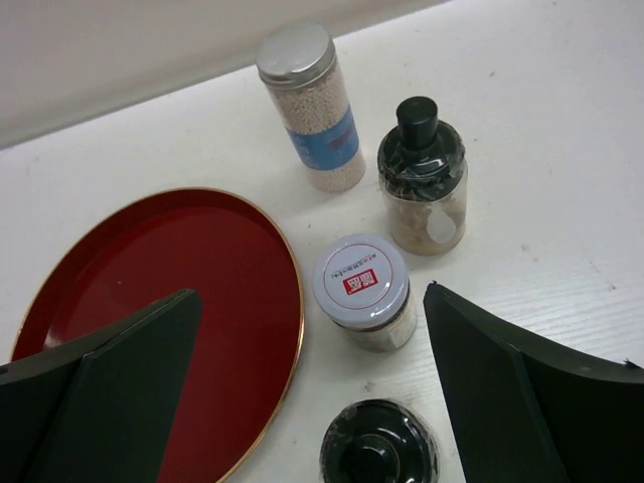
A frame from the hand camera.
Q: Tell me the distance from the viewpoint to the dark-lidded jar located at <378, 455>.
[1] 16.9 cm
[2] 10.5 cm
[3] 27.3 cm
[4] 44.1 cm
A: [1] 16.9 cm
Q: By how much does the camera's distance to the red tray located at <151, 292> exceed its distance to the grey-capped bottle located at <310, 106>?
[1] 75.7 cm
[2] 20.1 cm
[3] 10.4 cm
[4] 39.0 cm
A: [3] 10.4 cm
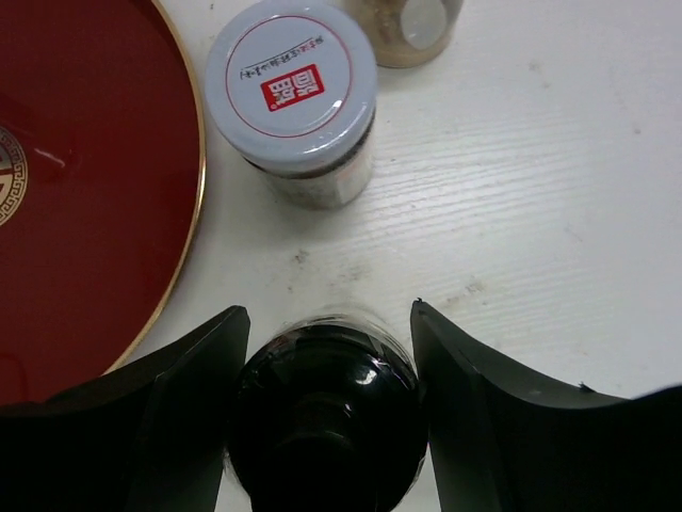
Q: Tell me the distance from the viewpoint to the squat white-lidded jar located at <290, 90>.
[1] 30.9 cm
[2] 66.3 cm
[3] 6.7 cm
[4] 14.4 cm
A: [4] 14.4 cm
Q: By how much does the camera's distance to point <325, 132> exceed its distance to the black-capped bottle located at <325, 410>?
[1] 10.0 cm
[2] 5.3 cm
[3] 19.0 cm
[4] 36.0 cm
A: [2] 5.3 cm
